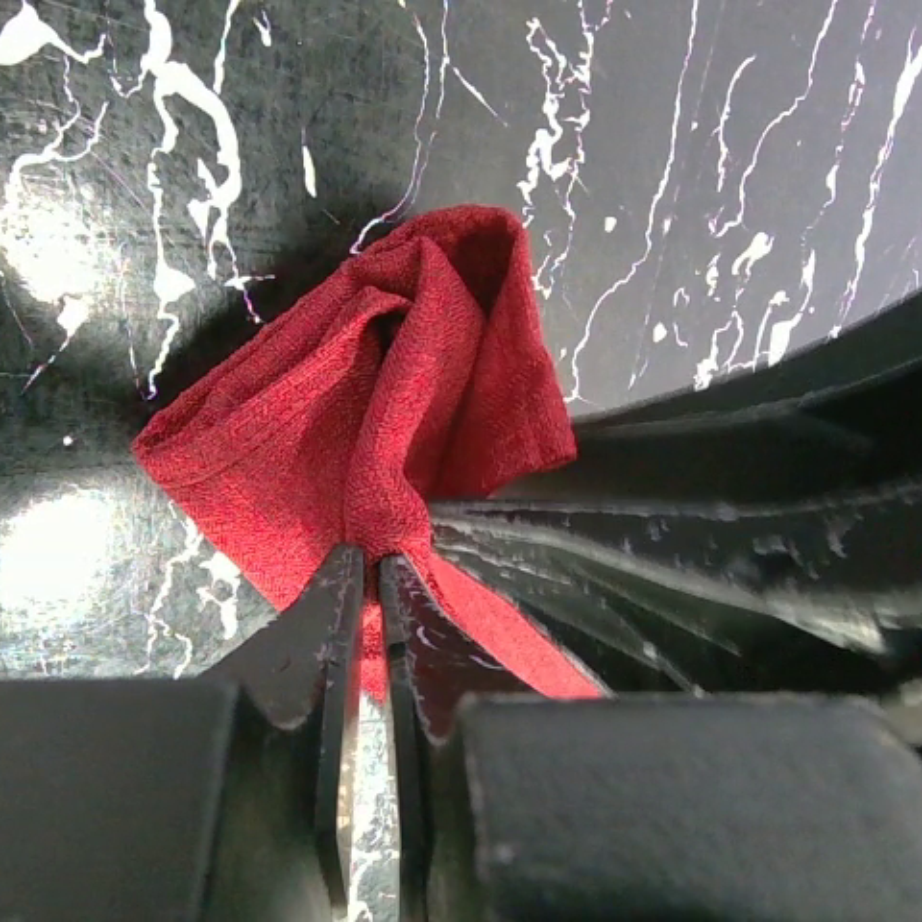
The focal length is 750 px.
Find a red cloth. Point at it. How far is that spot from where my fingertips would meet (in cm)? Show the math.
Where the fingertips would meet: at (375, 565), depth ≈ 14.9 cm
Red cloth: at (402, 388), depth ≈ 14.9 cm
Forward = object depth - fingertip depth = 14.9 - 14.9 = 0.0 cm
Right of the fingertips ≈ 0.5 cm
Down from the fingertips ≈ -3.5 cm
Straight-line distance = √(forward² + right² + down²) = √(0.0² + 0.5² + (-3.5)²) = 3.5 cm
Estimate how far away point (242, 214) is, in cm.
15.9
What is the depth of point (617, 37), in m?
0.200
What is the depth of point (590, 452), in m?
0.151
